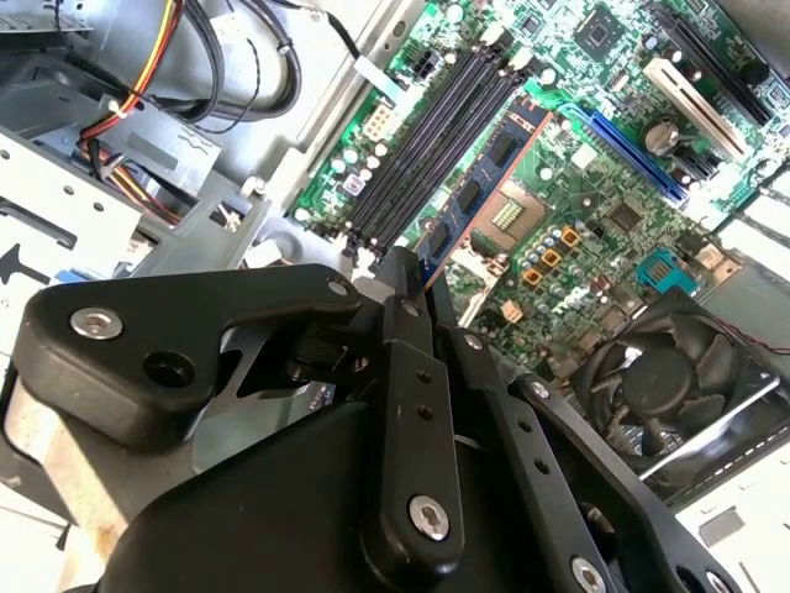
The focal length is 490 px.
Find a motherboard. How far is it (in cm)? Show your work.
Location: (561, 148)
Endpoints: (404, 45), (737, 268)
Apparent size = sqrt((737 - 404)**2 + (268 - 45)**2) = 401 px
Physical size ~ 25.1 cm
Depth = focal length * physical size / apparent size = 490 * 25.1 / 401 = 30.7 cm
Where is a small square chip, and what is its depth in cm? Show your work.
Location: (599, 33)
Endpoints: (584, 21), (615, 46)
Apparent size = sqrt((615 - 584)**2 + (46 - 21)**2) = 40 px
Physical size ~ 2.3 cm
Depth = focal length * physical size / apparent size = 490 * 2.3 / 40 = 28.2 cm
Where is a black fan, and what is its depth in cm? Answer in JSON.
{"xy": [675, 371], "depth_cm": 27.0}
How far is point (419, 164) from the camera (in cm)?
30.2
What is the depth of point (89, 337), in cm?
6.6
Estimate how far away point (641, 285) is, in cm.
34.9
